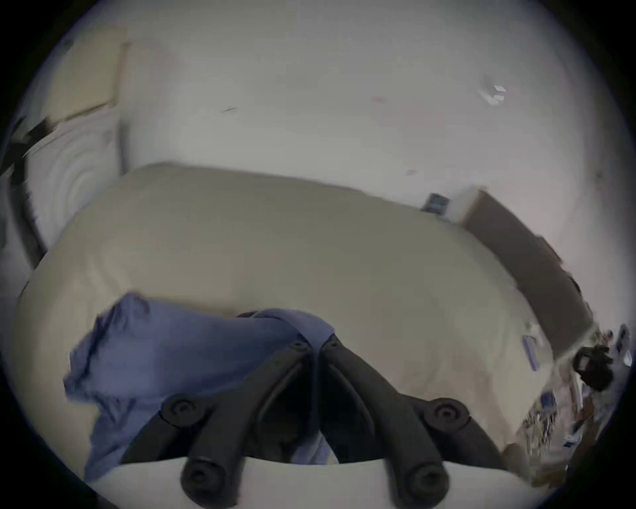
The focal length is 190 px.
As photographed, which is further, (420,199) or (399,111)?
(420,199)

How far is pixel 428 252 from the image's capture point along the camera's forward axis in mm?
669

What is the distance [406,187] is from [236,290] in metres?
0.990

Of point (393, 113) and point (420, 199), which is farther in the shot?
point (420, 199)

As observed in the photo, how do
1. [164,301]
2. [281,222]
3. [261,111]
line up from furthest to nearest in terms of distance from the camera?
[261,111], [281,222], [164,301]

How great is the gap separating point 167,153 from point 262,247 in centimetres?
81.2

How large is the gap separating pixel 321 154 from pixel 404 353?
824 millimetres

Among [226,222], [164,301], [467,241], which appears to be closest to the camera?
[164,301]

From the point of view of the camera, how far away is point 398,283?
47.3 cm

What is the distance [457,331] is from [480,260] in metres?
0.655

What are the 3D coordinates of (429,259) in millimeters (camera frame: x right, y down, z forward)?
(414, 16, 626)

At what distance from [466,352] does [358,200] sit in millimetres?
748

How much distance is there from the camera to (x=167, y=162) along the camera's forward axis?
0.669m

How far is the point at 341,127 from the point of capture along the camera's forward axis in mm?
708

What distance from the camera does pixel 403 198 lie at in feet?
3.213

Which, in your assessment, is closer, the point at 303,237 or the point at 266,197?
the point at 303,237

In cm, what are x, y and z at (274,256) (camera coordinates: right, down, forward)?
(-10.1, 0.2, 42.4)

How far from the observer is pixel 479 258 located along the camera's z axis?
2.588ft

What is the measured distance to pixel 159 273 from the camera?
0.288m

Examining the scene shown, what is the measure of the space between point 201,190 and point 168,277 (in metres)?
0.421

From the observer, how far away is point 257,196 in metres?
0.631

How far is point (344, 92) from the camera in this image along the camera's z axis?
60.0cm

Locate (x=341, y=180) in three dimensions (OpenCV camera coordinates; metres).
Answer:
(0.114, -0.373, 0.880)
